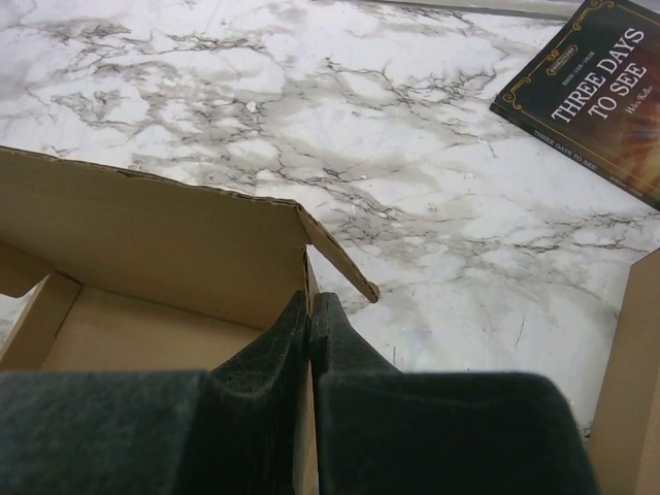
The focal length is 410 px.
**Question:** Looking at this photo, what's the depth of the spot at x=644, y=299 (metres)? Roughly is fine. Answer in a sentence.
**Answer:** The distance between the camera and the spot at x=644, y=299 comes out to 0.24 m.

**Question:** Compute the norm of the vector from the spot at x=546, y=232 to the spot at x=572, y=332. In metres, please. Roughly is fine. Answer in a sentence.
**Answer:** As the crow flies, the spot at x=546, y=232 to the spot at x=572, y=332 is 0.07 m.

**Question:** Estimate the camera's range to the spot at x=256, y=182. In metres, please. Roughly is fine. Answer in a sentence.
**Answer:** The image puts the spot at x=256, y=182 at a depth of 0.32 m.

